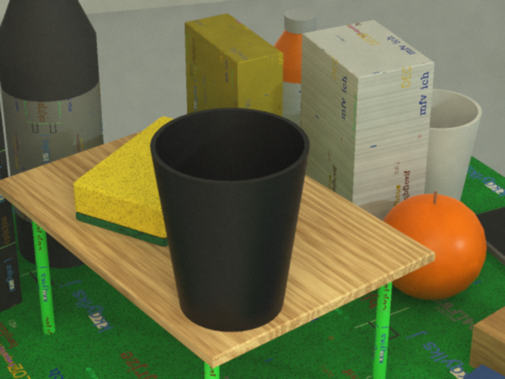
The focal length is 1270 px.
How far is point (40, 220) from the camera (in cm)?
86.0
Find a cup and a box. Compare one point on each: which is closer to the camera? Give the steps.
Cup: at (230, 219), depth ≈ 69.7 cm
Box: at (366, 114), depth ≈ 96.8 cm
Comparison: 69.7 < 96.8
Closer to the camera: cup
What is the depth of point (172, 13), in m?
3.806
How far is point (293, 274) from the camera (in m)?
0.801
